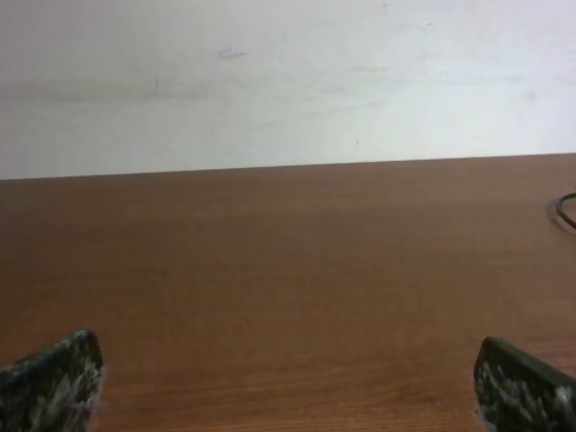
Check whether the spot at pixel [15, 210] lies at a greater depth than the spot at pixel [389, 339]. True or false?
Answer:
True.
Check whether the spot at pixel [7, 280] lies at a greater depth than the spot at pixel [149, 82]. True or false?
Answer:
False.
what is distance of the spot at pixel [309, 60] to the camera
Reply in plain English.
Answer:
Estimated at 0.550m.
